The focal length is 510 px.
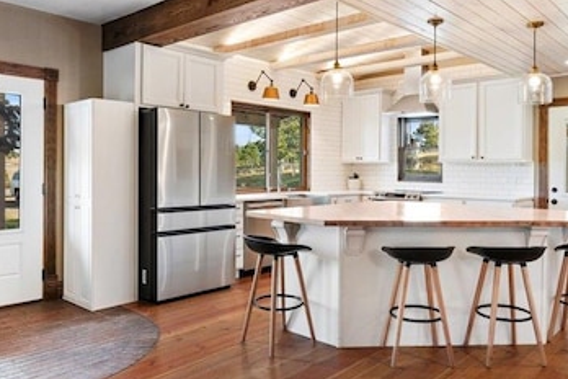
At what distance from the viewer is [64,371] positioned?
3.22 metres

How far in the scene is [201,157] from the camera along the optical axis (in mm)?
4933

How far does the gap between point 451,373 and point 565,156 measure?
4.12 metres

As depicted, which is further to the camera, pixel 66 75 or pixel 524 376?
pixel 66 75

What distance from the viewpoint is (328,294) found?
11.8 feet

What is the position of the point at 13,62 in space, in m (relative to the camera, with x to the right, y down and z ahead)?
(-2.38, -1.13, 4.62)

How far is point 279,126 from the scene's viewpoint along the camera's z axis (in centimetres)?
700

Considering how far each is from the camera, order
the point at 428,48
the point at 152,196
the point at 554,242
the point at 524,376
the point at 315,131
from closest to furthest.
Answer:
the point at 524,376, the point at 554,242, the point at 152,196, the point at 428,48, the point at 315,131

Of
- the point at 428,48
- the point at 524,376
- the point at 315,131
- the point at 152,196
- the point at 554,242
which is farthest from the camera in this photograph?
the point at 315,131

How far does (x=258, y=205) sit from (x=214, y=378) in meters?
2.94

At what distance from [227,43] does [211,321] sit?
320 centimetres

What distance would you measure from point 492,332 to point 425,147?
4475 mm

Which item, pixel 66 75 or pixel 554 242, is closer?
pixel 554 242

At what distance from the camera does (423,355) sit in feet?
11.1

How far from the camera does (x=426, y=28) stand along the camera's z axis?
4283mm

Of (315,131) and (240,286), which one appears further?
(315,131)

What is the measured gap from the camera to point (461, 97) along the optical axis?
6.53m

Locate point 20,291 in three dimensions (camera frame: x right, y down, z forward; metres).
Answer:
(-2.34, 0.90, 4.76)

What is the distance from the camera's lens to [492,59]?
5.34 meters

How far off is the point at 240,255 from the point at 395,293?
2.67 m

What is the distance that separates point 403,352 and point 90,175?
296 centimetres

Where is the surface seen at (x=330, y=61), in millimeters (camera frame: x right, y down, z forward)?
(615, -1673, 6585)

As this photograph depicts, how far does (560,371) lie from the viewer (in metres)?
3.08
